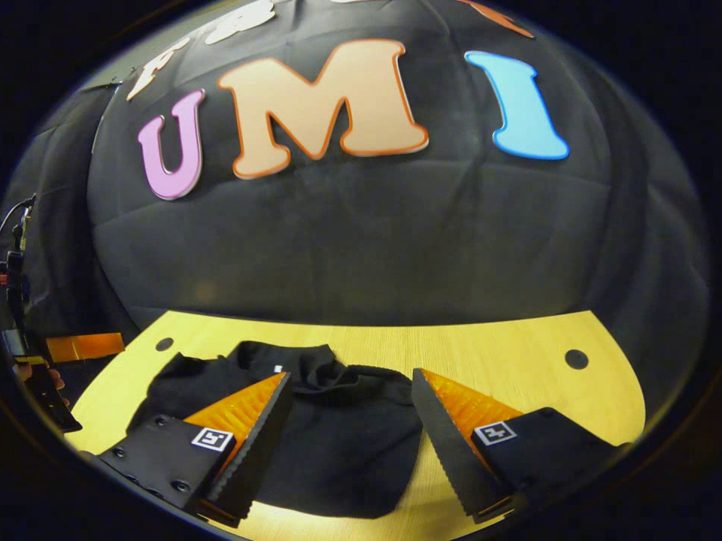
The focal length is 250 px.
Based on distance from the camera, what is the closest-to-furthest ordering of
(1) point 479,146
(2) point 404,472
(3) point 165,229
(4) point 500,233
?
(2) point 404,472 → (1) point 479,146 → (4) point 500,233 → (3) point 165,229

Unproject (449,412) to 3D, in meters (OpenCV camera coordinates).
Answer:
(0.042, 0.072, 0.091)

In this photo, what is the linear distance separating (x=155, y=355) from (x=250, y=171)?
0.470 meters

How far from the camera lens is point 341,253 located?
0.444 m

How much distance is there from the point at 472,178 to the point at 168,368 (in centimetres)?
63.3

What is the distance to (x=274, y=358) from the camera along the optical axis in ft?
1.157

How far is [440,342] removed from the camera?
376 millimetres

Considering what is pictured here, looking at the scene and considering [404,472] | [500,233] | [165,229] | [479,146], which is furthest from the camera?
[165,229]

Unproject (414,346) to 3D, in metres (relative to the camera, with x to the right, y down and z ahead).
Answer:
(0.087, 0.137, 0.376)

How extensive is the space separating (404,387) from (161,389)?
39.0 cm

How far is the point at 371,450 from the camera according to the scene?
19.6 cm

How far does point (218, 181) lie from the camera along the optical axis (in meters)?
0.411

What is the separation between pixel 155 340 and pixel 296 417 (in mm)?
447

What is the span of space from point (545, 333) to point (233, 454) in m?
0.480

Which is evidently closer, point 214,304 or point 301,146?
point 301,146

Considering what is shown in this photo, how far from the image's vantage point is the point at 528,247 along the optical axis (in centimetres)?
37.4

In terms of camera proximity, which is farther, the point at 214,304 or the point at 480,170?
the point at 214,304

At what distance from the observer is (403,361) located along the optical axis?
0.345 m

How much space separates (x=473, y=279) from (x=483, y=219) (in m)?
0.123

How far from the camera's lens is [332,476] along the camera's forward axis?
16.2 centimetres

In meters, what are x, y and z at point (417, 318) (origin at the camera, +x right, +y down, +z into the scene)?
(0.113, 0.103, 0.469)

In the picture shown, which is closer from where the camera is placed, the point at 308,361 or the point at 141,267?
the point at 308,361

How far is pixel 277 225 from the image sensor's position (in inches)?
17.25
